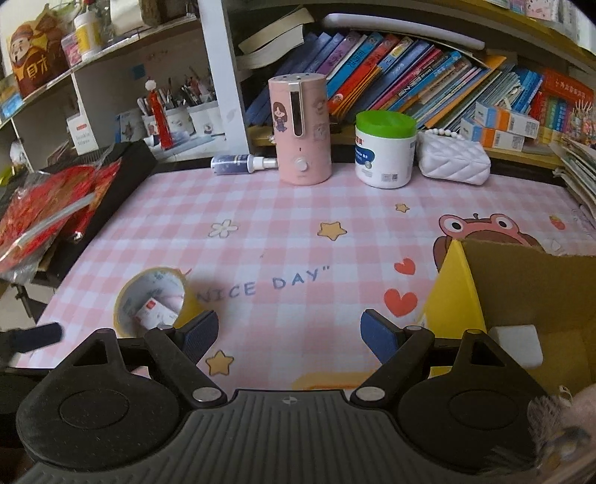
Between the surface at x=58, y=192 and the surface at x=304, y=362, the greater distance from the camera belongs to the surface at x=58, y=192.
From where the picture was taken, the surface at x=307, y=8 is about 14.5 inches away.
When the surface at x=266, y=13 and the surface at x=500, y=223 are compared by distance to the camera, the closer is the surface at x=500, y=223.
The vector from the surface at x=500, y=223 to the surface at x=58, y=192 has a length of 31.8 inches.
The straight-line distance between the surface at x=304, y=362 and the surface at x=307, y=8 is 21.9 inches.
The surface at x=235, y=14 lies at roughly 15.2 inches from the camera.
